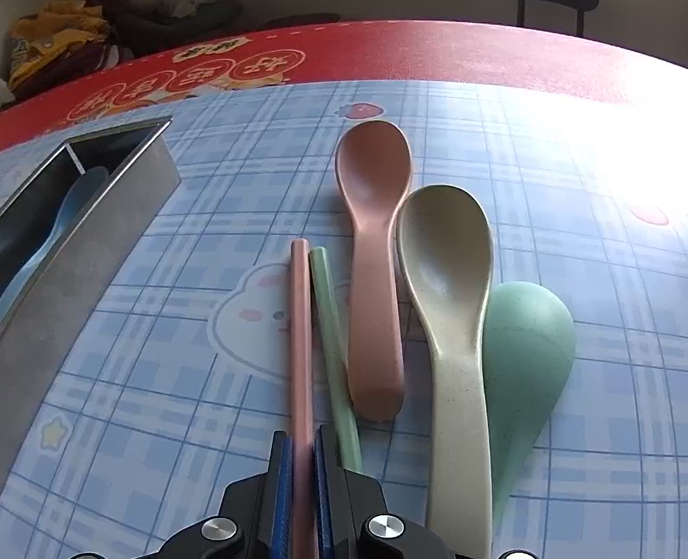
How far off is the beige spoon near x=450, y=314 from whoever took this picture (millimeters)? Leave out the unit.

135

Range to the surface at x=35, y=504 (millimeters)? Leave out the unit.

113

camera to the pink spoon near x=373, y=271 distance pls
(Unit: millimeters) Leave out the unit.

144

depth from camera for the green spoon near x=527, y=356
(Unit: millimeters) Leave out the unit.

119

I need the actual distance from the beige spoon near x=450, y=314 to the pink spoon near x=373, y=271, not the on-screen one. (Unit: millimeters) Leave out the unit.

29

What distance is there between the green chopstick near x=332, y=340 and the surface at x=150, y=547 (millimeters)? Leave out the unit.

92

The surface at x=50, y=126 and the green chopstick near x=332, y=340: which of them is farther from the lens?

surface at x=50, y=126

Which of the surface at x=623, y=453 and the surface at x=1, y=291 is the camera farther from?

surface at x=1, y=291

